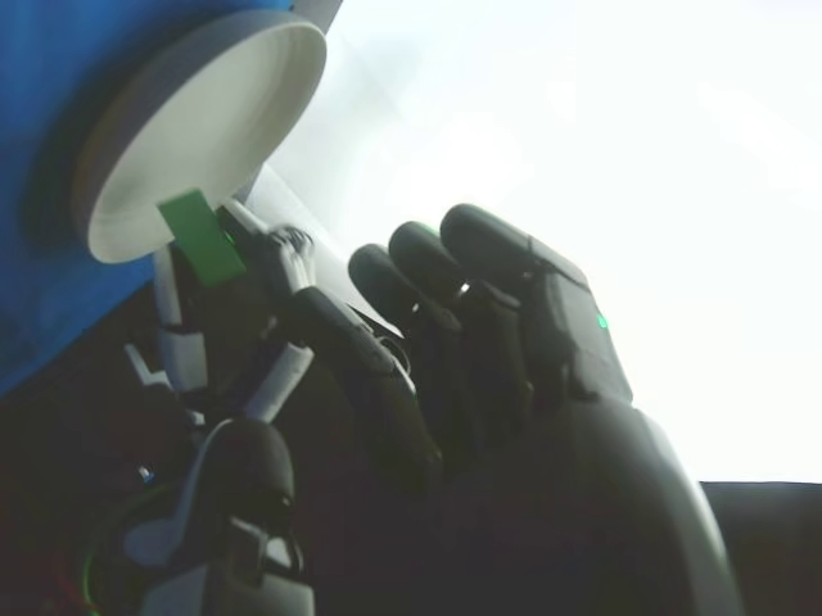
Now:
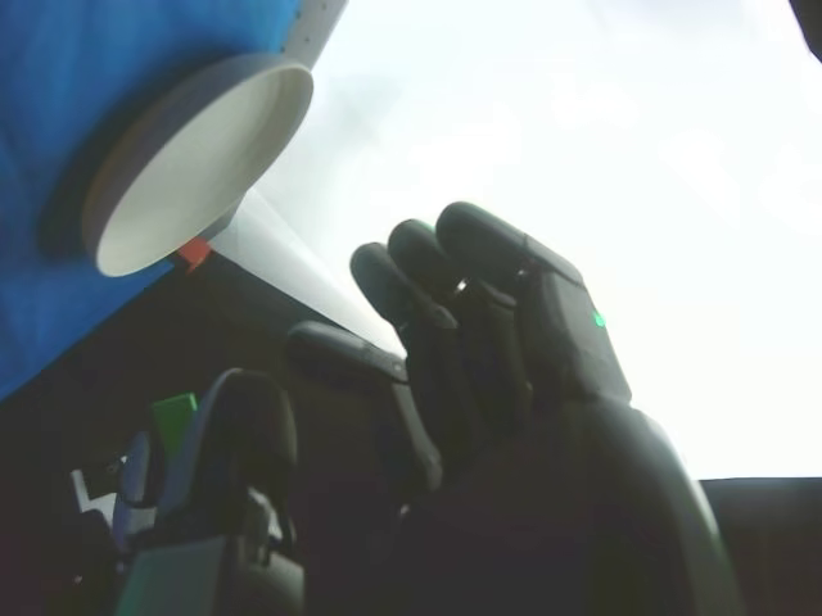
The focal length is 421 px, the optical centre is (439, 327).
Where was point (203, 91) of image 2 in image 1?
[196, 54]
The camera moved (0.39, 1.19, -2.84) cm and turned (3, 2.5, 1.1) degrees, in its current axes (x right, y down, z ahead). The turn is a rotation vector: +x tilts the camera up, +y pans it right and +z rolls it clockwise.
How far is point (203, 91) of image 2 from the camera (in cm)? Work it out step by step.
In image 1: (196, 54)
Lens distortion: small
With the camera's turn undone = (196, 54) rotated by (-3, -2.5, -1.1) degrees = (174, 82)
Disparity in x = 174 - 203 = -29 px
Pixels from centre = 174 - 439 = -265 px
Depth = (focal length · move right - pixels from centre · move ahead) / disparity = (421 · 0.39 - (-265) · (-2.84)) / (-29) = (164.19 - 752.6) / (-29) = -588.41 / (-29) = 20.3 cm
